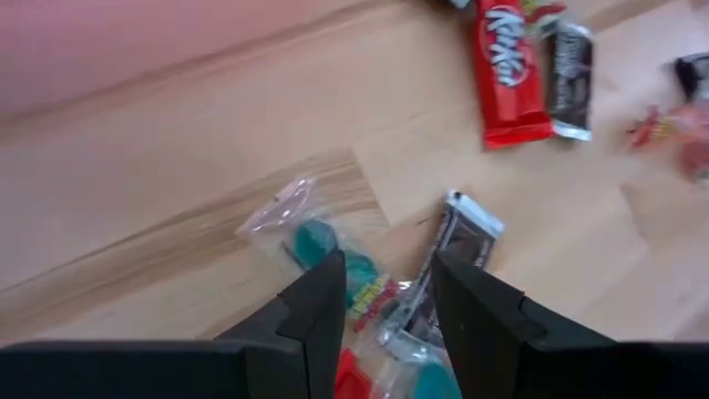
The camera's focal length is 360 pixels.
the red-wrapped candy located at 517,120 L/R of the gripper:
right
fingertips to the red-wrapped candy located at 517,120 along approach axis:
9 centimeters
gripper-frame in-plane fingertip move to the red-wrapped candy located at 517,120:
right: 7 centimeters and up: 3 centimeters
